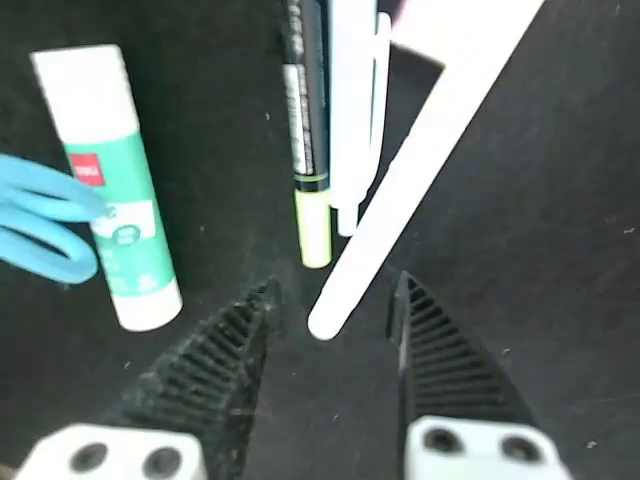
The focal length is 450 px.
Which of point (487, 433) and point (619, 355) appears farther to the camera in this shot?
point (619, 355)

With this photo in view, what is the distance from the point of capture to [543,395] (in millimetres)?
177

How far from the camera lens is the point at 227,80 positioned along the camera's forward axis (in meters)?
0.128

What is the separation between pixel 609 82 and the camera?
12.2 cm

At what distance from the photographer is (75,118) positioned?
0.120m

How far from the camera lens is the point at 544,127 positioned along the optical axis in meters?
0.129

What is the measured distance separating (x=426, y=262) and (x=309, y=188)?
49 millimetres

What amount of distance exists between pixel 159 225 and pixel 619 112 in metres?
0.137

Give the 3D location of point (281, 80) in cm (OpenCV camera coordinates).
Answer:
(-0.9, -4.3, 12.8)

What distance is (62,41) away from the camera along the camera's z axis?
125 mm

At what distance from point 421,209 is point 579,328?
0.245ft

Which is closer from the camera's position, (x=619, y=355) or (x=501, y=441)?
(x=501, y=441)

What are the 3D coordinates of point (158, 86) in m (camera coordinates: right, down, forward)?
(-0.044, -0.042, 0.130)

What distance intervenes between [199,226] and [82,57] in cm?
5.8

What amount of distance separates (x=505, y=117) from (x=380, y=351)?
93mm

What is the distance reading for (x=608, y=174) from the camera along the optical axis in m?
0.134

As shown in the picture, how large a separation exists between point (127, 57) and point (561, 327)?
0.165 metres

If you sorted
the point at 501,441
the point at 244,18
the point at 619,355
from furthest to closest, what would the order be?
the point at 619,355, the point at 244,18, the point at 501,441

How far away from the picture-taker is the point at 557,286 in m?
0.153

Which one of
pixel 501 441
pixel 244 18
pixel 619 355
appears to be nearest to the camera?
pixel 501 441

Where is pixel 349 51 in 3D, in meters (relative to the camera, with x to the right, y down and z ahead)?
(0.009, -0.046, 0.116)

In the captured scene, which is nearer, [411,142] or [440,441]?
[440,441]

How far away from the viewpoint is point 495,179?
137mm
